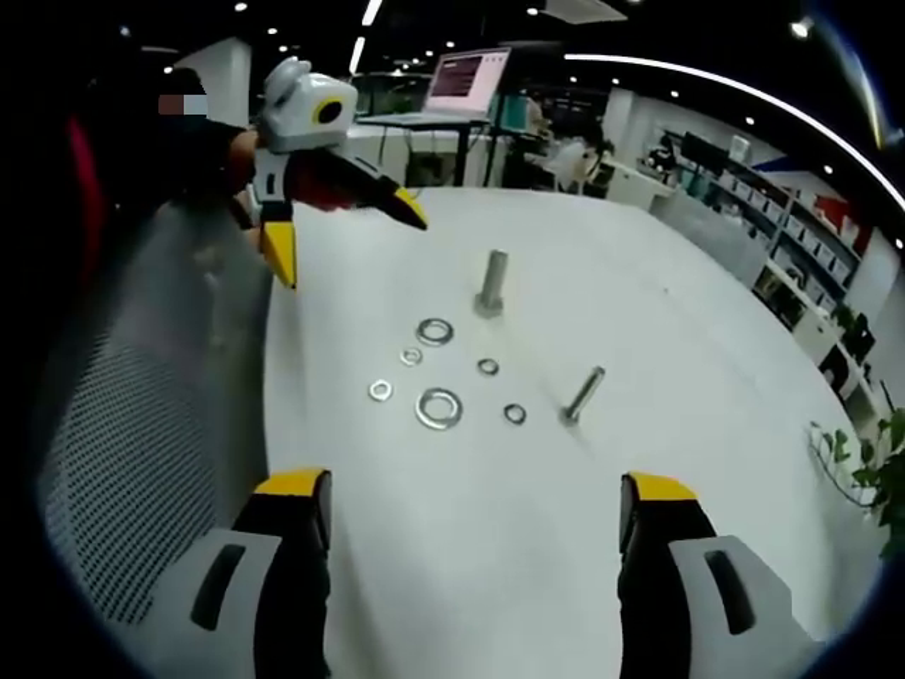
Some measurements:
<question>One of the washers less wide than 0.01 metres?</question>
<answer>No.</answer>
<question>Work out how far the washers is from the camera's viewpoint. Tell me briefly.</question>
<answer>0.225 metres.</answer>
